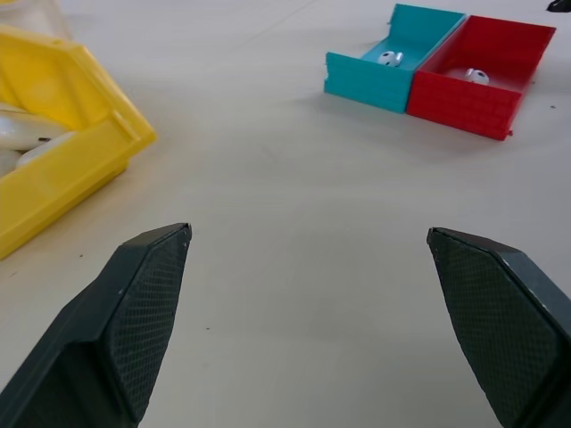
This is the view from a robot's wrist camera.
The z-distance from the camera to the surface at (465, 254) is 8 cm.
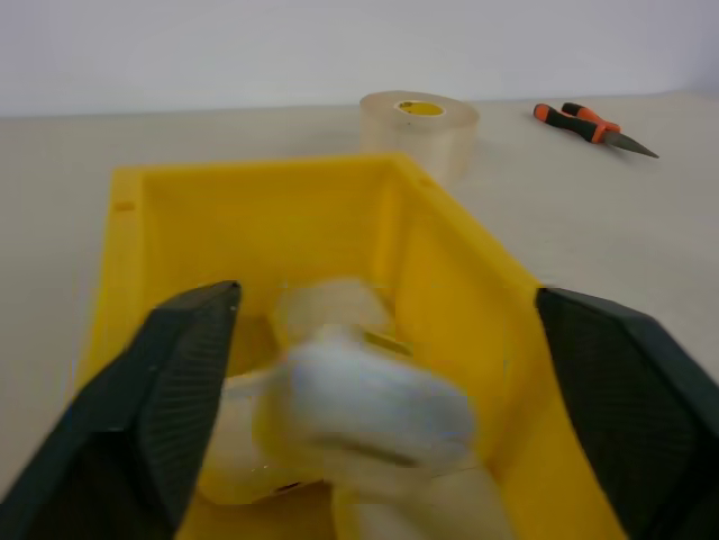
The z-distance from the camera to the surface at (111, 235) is 14 cm.
